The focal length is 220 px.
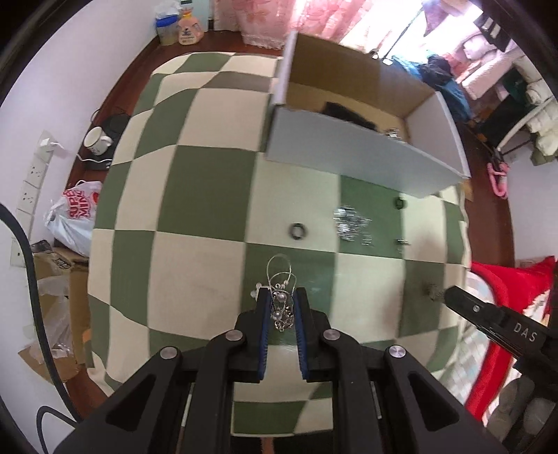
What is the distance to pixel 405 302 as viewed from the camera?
7.09 inches

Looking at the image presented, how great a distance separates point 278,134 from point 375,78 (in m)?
0.151

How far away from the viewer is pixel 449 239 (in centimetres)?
20.4

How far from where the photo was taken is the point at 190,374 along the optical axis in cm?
6.4

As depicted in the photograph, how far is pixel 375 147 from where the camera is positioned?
5.20 inches

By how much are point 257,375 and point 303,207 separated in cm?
13.6

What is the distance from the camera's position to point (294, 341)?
0.159 metres

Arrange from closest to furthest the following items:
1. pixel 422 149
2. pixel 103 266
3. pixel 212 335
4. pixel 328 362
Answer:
1. pixel 328 362
2. pixel 212 335
3. pixel 103 266
4. pixel 422 149

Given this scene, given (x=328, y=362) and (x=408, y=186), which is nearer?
(x=328, y=362)

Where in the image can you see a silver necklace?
(281, 304)

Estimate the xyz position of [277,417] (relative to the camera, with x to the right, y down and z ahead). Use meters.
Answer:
(-0.003, 0.196, 0.173)

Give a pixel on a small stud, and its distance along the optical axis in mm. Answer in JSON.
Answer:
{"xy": [401, 242], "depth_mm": 188}

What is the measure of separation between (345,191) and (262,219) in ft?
0.264

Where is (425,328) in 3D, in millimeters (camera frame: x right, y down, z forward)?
(161, 100, 181)

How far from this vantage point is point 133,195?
0.171 metres

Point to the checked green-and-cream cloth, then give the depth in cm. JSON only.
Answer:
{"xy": [195, 196], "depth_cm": 16.3}

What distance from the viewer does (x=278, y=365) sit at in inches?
6.05

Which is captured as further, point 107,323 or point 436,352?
point 436,352

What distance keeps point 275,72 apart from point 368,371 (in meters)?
0.341

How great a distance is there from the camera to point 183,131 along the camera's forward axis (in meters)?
0.170

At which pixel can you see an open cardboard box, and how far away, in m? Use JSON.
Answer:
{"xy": [349, 154], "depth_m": 0.149}
